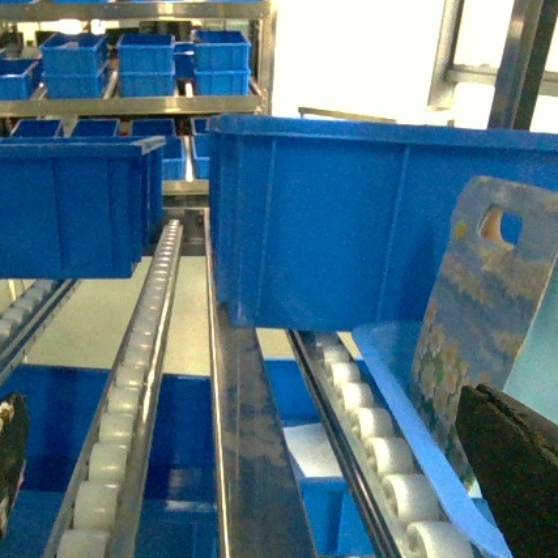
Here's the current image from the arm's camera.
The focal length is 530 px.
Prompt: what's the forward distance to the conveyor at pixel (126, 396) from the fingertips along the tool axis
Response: Around 22.5 centimeters to go.

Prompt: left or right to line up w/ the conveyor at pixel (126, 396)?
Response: For the conveyor at pixel (126, 396), it's left.

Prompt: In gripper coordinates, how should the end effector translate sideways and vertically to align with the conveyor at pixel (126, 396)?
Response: It's 6.6 centimeters left and 20.1 centimeters down.

